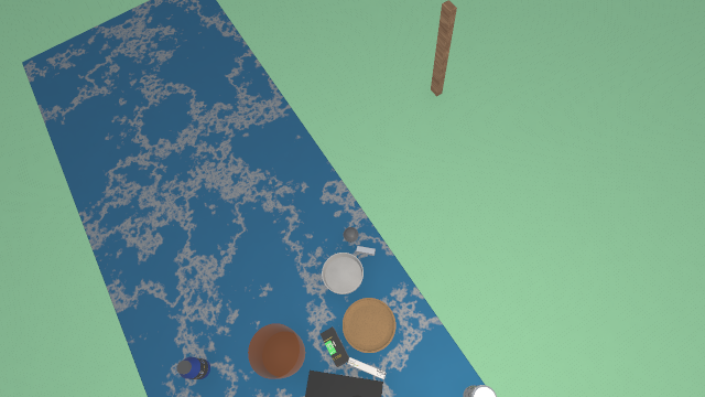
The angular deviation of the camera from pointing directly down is 24 degrees.
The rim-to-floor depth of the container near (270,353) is 10 centimeters.
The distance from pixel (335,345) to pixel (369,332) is 10 centimeters.
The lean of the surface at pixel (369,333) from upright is 90 degrees.
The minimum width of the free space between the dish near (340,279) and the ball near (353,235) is 3 centimeters.
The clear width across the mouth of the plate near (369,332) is 13 centimeters.
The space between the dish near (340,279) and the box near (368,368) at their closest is 16 centimeters.
